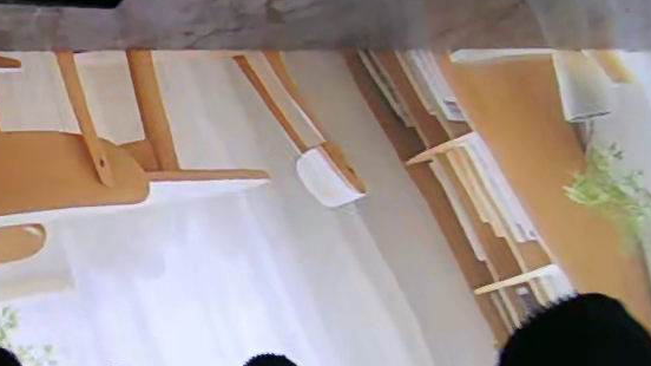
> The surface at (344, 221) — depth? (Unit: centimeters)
46.9 cm.
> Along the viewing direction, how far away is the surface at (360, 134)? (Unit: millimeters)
531 mm.
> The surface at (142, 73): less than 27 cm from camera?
No.
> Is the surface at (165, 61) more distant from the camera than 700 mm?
No.
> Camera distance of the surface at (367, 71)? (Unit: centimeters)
57.8 cm.
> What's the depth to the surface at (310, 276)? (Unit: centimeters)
42.2 cm.
